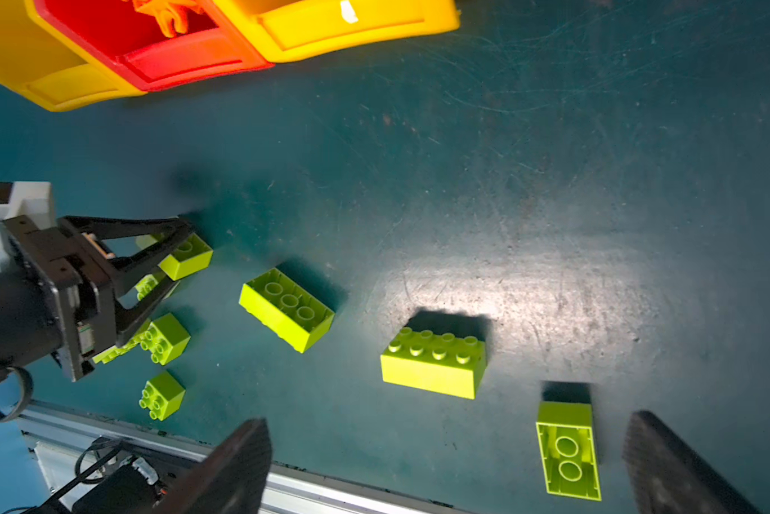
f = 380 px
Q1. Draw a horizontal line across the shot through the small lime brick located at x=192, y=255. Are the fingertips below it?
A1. Yes

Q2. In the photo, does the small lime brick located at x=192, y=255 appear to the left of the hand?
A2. Yes

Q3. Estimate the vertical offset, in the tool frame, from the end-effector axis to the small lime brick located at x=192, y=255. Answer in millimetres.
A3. Down 81mm

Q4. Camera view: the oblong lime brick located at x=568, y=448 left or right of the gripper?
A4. Right

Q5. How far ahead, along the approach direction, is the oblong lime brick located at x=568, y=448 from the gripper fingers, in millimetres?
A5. 84mm

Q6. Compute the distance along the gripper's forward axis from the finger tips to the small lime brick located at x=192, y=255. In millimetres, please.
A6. 216mm

